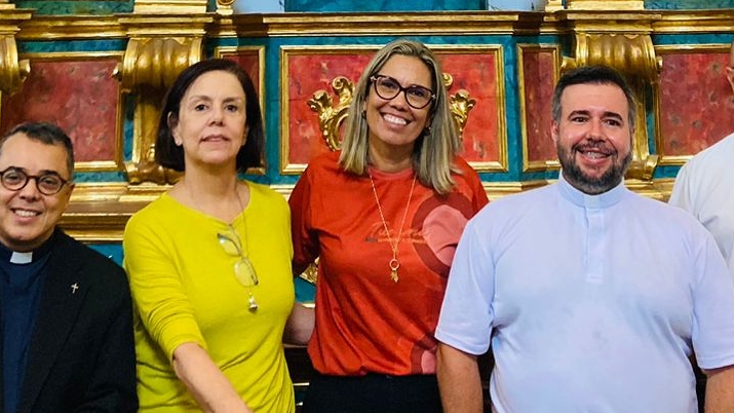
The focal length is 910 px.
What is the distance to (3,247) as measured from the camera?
1.73 metres

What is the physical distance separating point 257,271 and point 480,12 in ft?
5.38

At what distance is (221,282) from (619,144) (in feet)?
2.64

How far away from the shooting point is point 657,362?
1.64 metres

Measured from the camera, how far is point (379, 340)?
1.77 metres

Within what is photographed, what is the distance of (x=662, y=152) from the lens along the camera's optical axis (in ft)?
10.3

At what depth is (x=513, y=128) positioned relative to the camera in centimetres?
312

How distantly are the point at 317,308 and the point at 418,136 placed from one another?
42 centimetres

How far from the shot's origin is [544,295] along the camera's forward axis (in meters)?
1.67

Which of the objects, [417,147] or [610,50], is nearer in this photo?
[417,147]

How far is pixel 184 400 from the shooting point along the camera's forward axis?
1748 mm

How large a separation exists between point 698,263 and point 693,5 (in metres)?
1.78

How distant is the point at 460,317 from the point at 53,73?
200 cm

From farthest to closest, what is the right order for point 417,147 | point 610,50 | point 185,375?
point 610,50 > point 417,147 > point 185,375

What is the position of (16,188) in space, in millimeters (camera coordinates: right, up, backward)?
(-657, 34, -1699)

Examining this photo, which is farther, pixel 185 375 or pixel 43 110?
pixel 43 110

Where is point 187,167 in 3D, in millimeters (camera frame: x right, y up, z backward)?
(-370, 79, -1873)

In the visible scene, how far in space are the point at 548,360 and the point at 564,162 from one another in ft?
1.28

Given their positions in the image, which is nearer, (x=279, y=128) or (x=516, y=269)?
(x=516, y=269)

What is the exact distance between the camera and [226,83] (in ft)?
6.08

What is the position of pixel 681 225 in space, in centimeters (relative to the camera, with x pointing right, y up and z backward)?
(60, -4, -175)

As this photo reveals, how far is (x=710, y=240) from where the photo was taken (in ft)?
5.70

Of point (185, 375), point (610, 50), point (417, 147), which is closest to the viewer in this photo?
point (185, 375)
